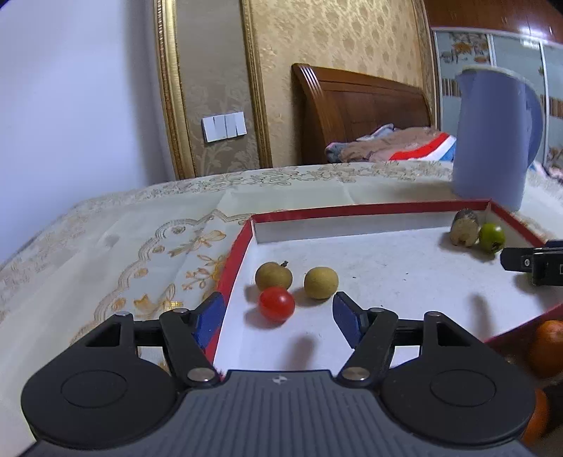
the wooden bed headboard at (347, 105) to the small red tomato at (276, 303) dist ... 52.2in
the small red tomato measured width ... 1.0in
